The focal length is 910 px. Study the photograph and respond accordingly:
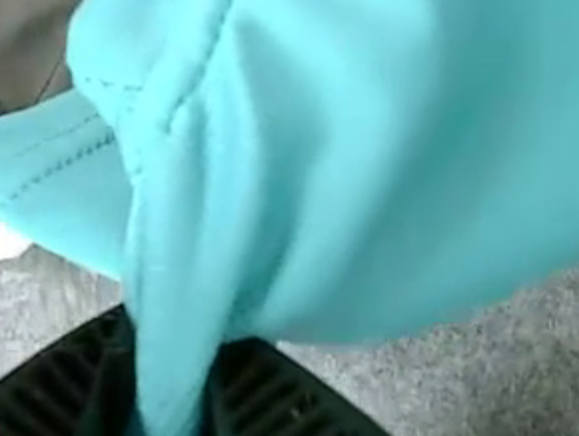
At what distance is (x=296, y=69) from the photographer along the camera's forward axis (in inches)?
4.88

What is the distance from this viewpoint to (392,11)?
124mm

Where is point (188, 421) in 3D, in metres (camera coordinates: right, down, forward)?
(-0.014, 0.028, 0.126)

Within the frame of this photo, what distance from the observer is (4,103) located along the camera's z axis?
0.22m

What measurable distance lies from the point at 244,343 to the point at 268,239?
1.5 cm

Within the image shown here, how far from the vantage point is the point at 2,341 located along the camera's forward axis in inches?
10.68

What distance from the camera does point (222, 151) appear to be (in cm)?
12.2

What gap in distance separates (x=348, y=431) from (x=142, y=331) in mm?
33

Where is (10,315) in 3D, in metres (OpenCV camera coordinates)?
(-0.084, 0.029, 0.270)

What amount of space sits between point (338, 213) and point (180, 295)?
0.03 m

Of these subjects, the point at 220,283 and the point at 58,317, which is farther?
the point at 58,317

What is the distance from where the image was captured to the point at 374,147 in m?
0.13

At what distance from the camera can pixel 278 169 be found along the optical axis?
0.410 feet

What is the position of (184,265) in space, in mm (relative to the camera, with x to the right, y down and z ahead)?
(-14, 6, 123)

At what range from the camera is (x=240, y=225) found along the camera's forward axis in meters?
0.12

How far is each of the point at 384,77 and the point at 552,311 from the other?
0.15 meters

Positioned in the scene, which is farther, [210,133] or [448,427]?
[448,427]

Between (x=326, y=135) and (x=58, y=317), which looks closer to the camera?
(x=326, y=135)

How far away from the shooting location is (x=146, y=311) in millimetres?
124
